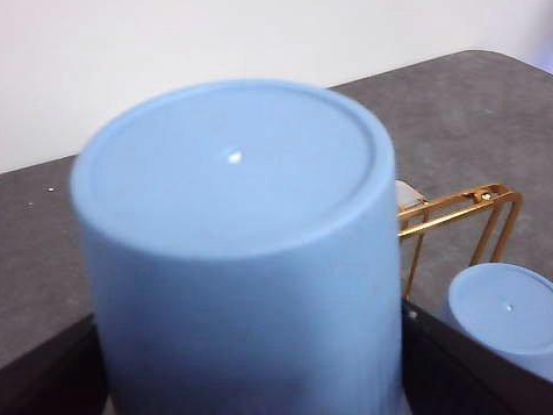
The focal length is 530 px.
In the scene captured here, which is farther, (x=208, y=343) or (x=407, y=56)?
(x=407, y=56)

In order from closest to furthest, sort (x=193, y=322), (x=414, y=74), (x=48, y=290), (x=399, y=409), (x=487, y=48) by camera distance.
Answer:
(x=193, y=322) < (x=399, y=409) < (x=48, y=290) < (x=414, y=74) < (x=487, y=48)

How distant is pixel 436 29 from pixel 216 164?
82.9cm

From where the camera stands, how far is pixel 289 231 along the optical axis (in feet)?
0.252

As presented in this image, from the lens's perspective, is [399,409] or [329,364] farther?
[399,409]

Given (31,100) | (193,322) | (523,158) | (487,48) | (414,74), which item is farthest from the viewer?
(487,48)

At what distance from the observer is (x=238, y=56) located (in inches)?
26.23

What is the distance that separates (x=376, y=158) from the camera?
0.088m

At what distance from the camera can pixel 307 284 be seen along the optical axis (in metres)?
0.078

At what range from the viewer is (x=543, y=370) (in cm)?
24.6

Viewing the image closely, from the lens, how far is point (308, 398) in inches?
3.40

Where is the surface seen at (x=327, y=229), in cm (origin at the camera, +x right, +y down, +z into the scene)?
(0.7, 0.3, 7.8)

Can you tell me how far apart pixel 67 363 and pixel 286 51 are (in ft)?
2.135

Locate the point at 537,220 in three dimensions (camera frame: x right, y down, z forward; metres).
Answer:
(0.268, 0.013, 0.556)

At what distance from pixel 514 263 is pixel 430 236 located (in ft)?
0.254

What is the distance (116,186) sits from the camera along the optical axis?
0.085 meters

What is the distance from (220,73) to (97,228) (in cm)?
61.3

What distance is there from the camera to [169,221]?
0.260 feet

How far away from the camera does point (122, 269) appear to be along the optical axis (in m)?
0.078

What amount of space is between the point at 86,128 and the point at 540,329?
51.7 cm

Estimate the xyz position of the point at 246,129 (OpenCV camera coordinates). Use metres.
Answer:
(-0.005, -0.014, 0.096)

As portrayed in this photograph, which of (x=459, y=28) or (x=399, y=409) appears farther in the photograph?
(x=459, y=28)

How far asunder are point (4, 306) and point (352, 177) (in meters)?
0.436
